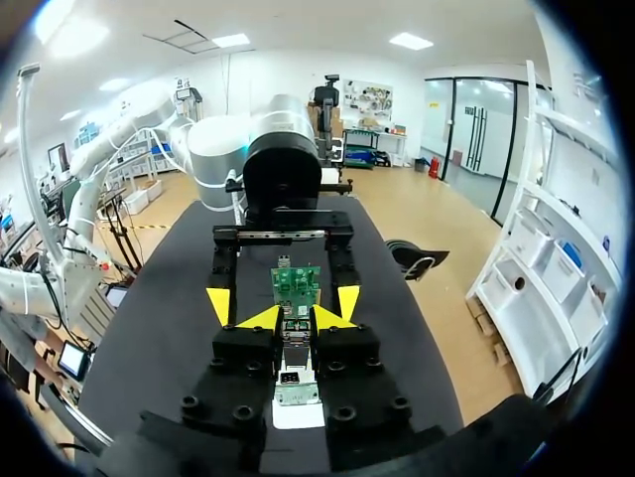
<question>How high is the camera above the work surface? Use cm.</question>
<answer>About 33.2 cm.</answer>
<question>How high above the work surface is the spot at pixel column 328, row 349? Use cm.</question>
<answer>About 25.6 cm.</answer>
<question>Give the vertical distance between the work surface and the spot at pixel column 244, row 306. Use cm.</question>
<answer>About 0.0 cm.</answer>
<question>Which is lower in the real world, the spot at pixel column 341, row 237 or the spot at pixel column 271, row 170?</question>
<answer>The spot at pixel column 341, row 237.</answer>
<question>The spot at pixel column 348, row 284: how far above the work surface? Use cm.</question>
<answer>About 21.2 cm.</answer>
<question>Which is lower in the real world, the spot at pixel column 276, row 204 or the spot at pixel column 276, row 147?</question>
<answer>The spot at pixel column 276, row 204.</answer>
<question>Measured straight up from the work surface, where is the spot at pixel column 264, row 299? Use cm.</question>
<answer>About 0.0 cm.</answer>
